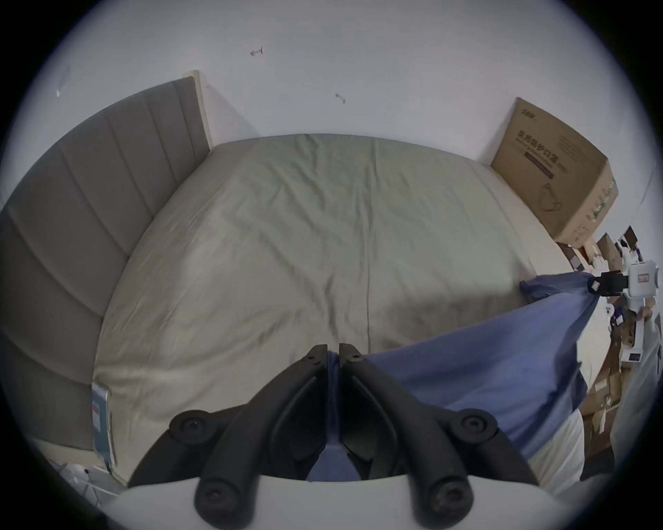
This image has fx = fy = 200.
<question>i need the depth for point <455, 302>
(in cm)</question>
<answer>29.3</answer>
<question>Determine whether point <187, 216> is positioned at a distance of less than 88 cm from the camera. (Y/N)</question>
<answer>Y</answer>
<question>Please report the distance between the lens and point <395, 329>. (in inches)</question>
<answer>10.4</answer>
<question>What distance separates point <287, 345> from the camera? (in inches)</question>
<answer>9.6</answer>
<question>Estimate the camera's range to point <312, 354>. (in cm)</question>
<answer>9.5</answer>
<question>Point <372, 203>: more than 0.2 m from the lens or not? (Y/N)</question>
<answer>Y</answer>
